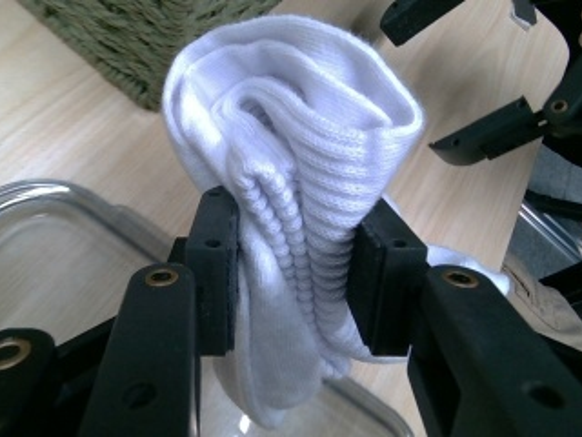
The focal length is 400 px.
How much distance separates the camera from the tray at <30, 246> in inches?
5.3
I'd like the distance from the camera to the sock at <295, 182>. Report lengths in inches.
3.6
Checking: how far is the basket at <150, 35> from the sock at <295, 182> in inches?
3.5
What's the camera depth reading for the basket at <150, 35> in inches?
5.4
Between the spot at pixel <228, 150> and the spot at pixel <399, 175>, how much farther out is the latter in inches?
4.9
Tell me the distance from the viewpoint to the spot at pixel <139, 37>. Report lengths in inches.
5.6
